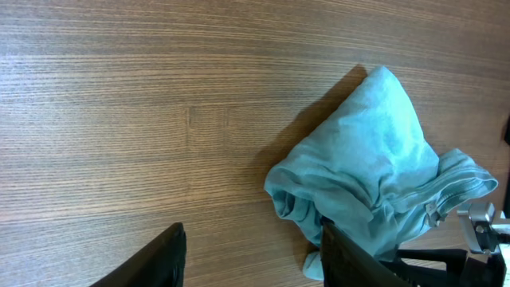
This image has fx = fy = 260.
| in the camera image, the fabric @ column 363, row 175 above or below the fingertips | above |
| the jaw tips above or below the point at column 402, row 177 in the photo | below |
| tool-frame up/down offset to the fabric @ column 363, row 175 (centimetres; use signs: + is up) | -8.2 |
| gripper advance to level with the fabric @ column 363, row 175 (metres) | 0.167 |
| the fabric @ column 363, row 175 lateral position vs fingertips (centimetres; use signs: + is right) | 11.8 |
